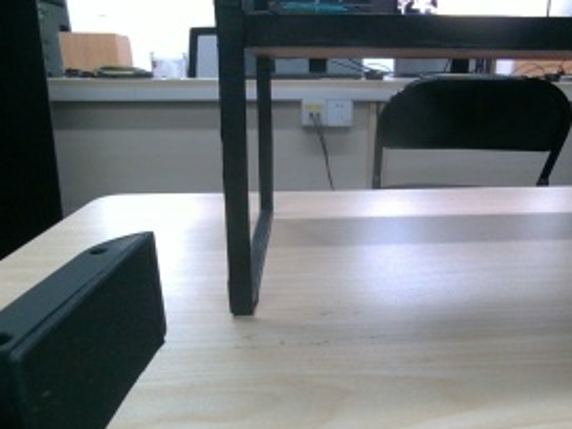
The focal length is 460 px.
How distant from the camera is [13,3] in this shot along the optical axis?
1.162 metres

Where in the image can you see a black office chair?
(472,123)

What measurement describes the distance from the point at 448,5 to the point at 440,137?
95.5 centimetres

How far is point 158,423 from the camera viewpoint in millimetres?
167

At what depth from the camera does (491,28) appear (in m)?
0.211

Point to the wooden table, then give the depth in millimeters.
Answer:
(396, 364), 195 millimeters

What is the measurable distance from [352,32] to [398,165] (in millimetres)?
1336

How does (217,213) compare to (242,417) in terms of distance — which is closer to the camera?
(242,417)

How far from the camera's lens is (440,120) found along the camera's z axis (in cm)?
97.0

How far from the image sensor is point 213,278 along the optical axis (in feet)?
0.962

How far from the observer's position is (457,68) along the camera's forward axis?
1.789 meters

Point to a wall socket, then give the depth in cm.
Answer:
(329,112), 150.0 cm

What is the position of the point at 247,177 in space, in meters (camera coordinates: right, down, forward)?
(-0.017, -0.017, 0.215)

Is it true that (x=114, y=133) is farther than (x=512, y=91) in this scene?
Yes

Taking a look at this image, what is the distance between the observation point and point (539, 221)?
15.77 inches

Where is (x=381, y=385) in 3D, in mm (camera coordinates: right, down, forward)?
(39, 69, 181)

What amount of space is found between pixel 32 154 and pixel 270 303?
1177mm

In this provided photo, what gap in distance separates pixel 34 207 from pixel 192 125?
1.668ft

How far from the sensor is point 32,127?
1.219 metres

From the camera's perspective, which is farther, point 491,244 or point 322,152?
point 322,152
